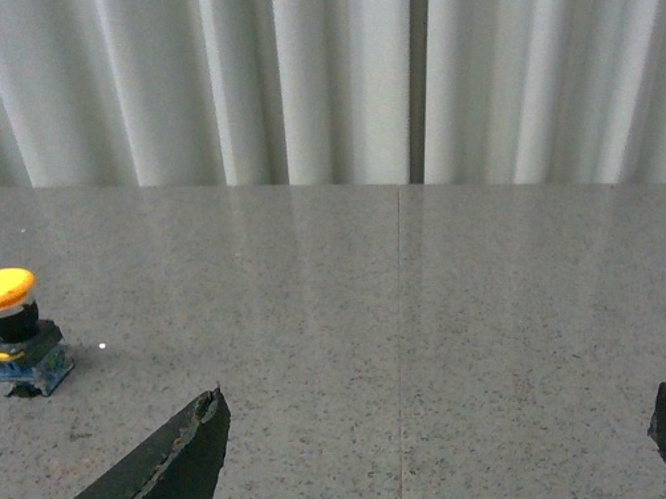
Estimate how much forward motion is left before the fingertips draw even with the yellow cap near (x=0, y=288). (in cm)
The yellow cap near (x=0, y=288): 19.3 cm.

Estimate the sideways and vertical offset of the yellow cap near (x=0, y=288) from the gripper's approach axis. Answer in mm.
Move the gripper 237 mm left and 89 mm down.

